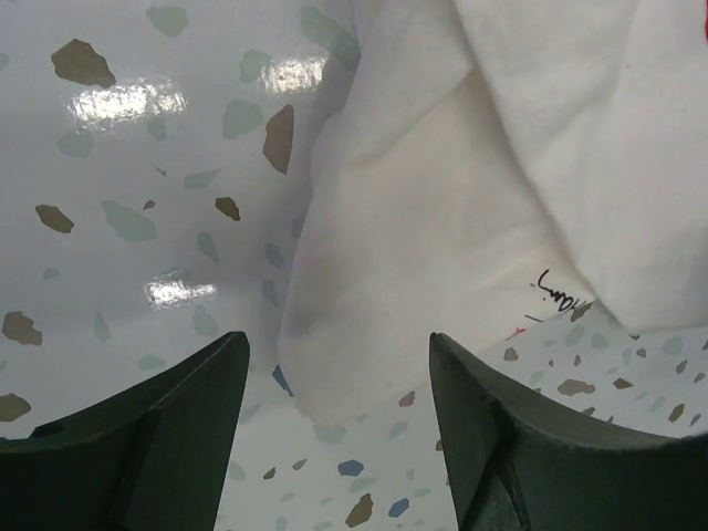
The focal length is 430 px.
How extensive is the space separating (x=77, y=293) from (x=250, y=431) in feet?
0.347

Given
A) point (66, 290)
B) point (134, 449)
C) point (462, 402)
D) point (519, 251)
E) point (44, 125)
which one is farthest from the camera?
point (519, 251)

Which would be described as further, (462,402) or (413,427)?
(413,427)

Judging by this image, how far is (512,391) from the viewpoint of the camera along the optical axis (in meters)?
0.093

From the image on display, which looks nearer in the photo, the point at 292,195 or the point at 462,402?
the point at 462,402

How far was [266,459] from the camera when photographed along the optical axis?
0.231 meters

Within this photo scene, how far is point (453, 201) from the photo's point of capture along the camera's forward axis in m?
0.200

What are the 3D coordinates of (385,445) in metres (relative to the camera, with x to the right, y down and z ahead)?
(0.014, 0.103, 0.251)

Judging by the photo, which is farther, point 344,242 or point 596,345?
point 596,345

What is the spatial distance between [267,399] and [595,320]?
20.0 centimetres

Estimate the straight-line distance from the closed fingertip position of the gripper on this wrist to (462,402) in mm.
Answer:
57

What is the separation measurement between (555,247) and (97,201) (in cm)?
21.2

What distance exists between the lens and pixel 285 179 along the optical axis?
0.186 meters

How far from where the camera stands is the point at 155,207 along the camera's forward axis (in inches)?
6.90

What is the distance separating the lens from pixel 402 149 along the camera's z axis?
184 millimetres

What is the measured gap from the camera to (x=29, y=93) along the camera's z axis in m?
0.152

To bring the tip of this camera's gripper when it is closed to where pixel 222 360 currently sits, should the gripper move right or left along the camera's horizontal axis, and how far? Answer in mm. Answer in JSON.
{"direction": "left", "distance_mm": 30}

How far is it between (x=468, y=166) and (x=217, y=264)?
12.1cm

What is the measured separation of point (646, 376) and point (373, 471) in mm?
199

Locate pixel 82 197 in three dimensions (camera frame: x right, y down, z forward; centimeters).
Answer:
(-10.9, -2.8, 16.7)

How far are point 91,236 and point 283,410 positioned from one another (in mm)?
122

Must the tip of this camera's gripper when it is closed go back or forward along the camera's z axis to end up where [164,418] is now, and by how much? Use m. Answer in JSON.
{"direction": "back", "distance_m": 0.066}

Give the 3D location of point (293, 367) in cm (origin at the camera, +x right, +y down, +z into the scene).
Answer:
(-3.2, 4.7, 20.6)

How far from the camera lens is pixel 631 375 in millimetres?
290

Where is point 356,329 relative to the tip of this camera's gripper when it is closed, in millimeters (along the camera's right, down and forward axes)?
(6, 4, 56)

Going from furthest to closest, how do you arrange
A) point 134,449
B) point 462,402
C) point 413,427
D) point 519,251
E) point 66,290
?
point 413,427 → point 519,251 → point 66,290 → point 462,402 → point 134,449

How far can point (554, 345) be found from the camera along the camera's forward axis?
26.1cm
